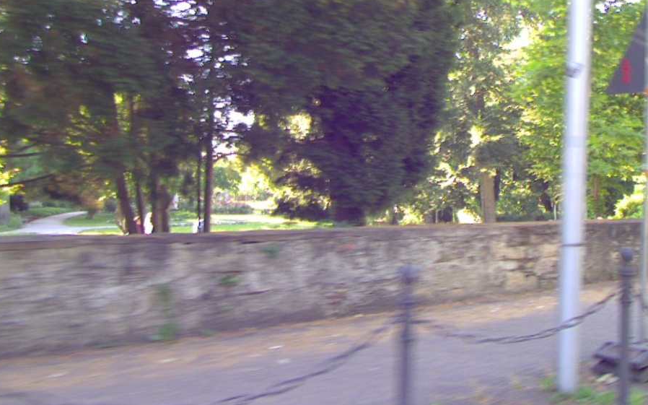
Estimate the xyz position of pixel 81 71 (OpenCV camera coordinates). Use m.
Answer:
(-2.47, -1.29, 7.27)

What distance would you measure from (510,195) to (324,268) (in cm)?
5272

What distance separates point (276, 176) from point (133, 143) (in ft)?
18.6

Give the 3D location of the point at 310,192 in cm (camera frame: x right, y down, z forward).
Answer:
(-27, -19, 1363)

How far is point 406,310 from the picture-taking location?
25.0 feet

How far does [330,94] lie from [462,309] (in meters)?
3.81

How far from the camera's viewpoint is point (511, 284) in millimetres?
9101

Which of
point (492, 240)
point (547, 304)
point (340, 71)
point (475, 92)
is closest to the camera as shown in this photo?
point (547, 304)

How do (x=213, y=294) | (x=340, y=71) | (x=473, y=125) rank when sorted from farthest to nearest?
(x=473, y=125)
(x=340, y=71)
(x=213, y=294)

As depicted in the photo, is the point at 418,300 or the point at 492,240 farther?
the point at 492,240

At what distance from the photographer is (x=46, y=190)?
41.1ft

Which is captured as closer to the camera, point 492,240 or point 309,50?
point 309,50

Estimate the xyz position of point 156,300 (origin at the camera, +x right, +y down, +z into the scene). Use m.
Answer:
(-1.44, 0.81, 6.12)

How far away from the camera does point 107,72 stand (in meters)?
7.16

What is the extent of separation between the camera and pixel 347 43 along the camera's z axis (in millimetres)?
7670

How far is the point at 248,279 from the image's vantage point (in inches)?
264

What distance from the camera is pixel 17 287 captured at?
5.44 m

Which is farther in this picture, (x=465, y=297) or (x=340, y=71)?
(x=340, y=71)

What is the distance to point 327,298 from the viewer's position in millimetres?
7287

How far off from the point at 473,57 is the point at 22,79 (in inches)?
1071

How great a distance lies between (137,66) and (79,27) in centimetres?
77

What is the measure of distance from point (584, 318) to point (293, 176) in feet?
23.7

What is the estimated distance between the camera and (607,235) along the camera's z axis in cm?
1049
